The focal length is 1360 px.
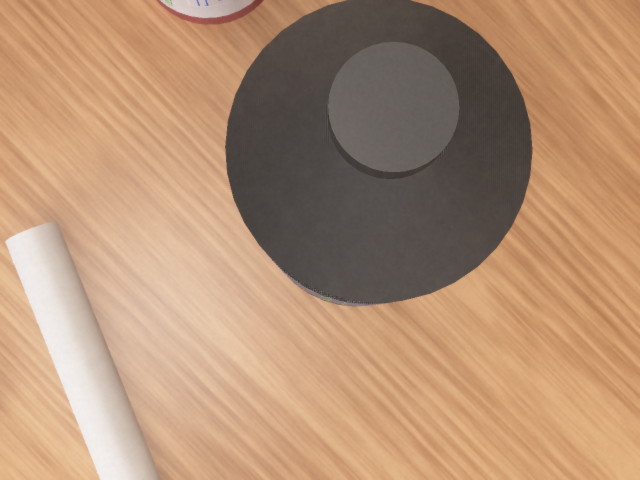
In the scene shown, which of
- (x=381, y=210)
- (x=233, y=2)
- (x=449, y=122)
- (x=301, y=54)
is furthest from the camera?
(x=233, y=2)

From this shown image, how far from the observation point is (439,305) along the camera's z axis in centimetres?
61.8

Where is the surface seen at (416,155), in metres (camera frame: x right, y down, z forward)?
(0.022, -0.019, 0.309)

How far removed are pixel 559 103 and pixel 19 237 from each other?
251 mm

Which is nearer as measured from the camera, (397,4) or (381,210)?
(381,210)

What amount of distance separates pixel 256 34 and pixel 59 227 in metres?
0.126

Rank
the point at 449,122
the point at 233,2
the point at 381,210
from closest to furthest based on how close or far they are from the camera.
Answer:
the point at 449,122 < the point at 381,210 < the point at 233,2

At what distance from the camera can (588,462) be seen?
2.014 feet

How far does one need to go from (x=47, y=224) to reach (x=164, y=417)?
0.102m

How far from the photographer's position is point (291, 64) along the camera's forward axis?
0.366 meters

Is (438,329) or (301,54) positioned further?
(438,329)

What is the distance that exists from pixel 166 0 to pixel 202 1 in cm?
2.5

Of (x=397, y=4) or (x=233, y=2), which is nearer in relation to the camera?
(x=397, y=4)

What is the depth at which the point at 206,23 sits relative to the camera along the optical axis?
622mm

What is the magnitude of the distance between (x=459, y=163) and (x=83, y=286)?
29.9 cm

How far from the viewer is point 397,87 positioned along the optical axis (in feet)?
1.016

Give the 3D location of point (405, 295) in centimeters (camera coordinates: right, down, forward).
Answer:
(2.4, 1.6, 38.3)

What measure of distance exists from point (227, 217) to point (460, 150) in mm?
289

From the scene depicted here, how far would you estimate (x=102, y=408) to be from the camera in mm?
590

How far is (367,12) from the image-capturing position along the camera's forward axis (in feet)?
1.233

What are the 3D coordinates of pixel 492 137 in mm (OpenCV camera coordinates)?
(46, -27, 360)

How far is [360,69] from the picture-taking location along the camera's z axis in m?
0.310

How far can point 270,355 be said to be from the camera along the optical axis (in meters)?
0.617
